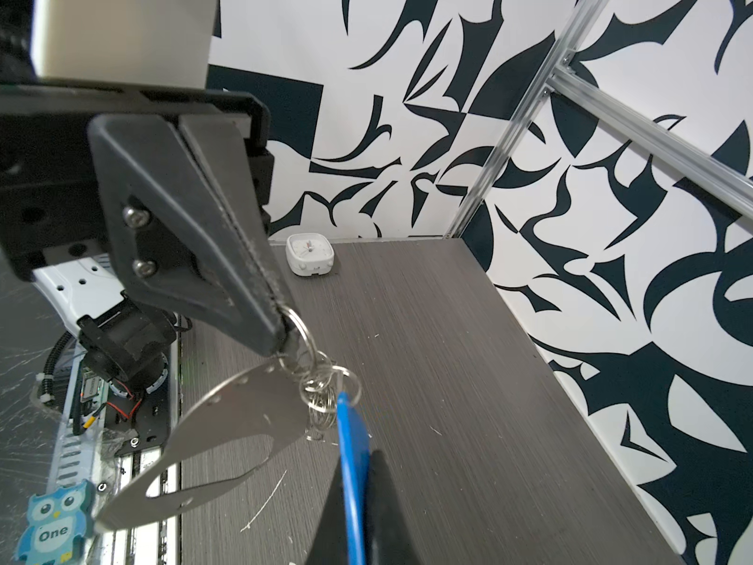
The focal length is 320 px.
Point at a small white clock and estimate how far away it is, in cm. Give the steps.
Location: (310, 254)
Edge pixels: (285, 257), (334, 251)
Span in the image = √((334 - 285)² + (257 - 251)²) = 49 px
True span ≈ 9.9 cm
Depth = focal length · true span / span in the image = 320 · 9.9 / 49 = 64.7 cm
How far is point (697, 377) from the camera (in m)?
0.507
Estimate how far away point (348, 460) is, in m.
0.077
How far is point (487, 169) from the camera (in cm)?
82.4
